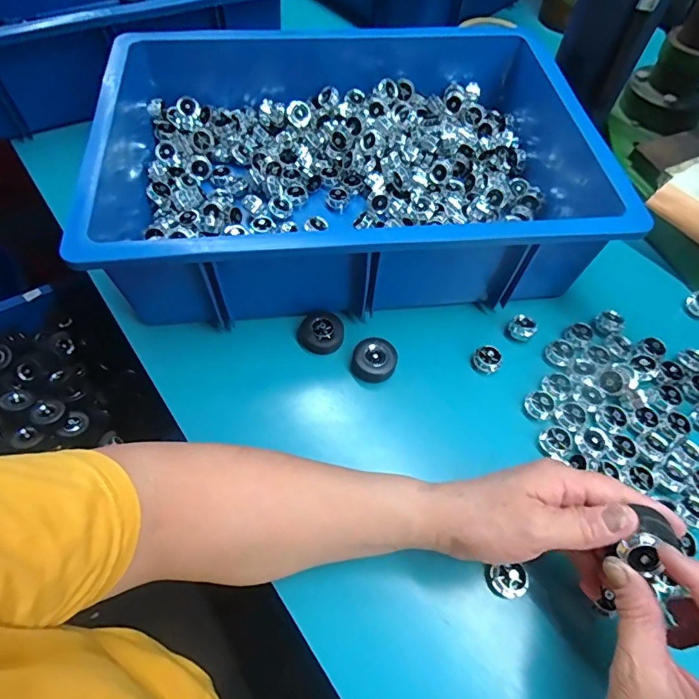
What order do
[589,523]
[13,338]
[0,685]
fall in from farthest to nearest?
[13,338] > [589,523] > [0,685]

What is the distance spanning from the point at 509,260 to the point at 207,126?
0.378 metres

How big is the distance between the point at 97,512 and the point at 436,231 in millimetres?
288

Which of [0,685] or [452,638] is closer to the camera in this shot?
[0,685]

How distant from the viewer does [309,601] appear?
1.037ft

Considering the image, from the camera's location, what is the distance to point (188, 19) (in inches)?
22.43

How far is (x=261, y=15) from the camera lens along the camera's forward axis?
614mm

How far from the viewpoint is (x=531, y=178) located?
54.3 centimetres

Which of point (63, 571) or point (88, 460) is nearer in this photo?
point (63, 571)

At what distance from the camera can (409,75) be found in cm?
57.4

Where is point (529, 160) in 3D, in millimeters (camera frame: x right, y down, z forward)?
(203, -214, 534)

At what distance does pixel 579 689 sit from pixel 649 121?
60.7cm

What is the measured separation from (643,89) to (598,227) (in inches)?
13.61

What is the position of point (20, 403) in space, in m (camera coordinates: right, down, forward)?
(-0.398, 0.065, 0.571)

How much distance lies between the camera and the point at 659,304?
1.594ft

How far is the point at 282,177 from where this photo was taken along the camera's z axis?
1.698 feet

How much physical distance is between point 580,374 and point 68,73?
2.495 feet

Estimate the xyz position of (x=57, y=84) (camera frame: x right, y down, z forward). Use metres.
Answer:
(-0.418, -0.379, 0.675)

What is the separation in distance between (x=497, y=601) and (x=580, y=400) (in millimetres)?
179

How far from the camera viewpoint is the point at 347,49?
1.797ft

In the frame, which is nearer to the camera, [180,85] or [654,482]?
[654,482]

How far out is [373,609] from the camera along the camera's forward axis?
0.322 m

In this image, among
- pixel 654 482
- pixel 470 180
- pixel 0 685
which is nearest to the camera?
pixel 0 685
